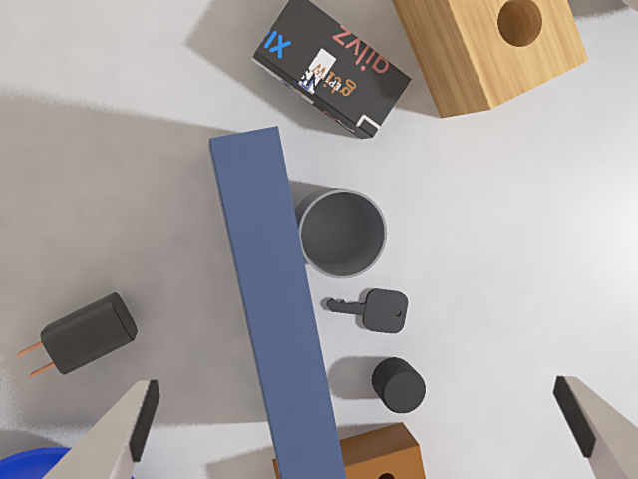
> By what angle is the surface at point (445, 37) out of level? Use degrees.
90
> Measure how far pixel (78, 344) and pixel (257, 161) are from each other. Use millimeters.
146
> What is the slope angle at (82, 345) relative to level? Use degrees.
0
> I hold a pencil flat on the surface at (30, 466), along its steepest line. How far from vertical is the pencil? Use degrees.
52
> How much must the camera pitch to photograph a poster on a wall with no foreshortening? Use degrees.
77
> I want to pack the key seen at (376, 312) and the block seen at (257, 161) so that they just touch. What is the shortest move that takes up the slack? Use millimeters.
20
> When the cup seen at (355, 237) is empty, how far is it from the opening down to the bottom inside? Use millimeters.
33
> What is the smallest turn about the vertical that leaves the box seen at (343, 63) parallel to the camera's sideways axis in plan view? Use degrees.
34
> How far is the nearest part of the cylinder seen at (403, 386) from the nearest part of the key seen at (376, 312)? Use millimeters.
15
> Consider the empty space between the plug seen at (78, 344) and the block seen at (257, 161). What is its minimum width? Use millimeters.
59
